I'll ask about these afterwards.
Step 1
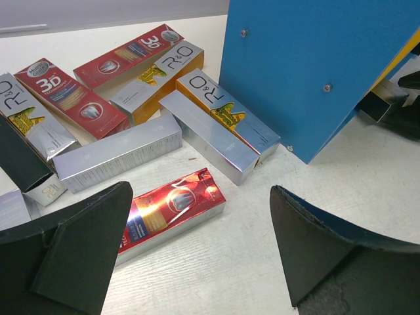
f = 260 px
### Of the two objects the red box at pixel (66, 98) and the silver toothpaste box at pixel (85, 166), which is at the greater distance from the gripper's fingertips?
the red box

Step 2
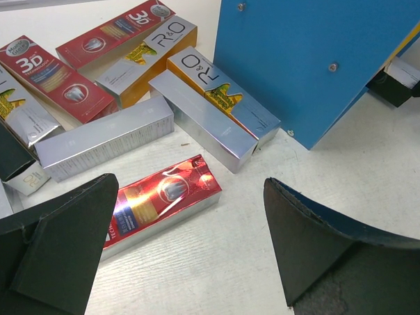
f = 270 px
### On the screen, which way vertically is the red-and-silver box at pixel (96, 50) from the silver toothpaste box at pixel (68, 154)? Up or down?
up

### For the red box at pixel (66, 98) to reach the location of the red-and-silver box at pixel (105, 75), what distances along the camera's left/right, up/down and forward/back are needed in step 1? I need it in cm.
5 cm right, 4 cm up, 3 cm forward

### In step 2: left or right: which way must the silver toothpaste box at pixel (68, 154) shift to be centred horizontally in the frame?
right

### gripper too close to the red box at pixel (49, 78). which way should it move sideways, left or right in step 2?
right

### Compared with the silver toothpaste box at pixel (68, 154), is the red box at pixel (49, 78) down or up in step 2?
up

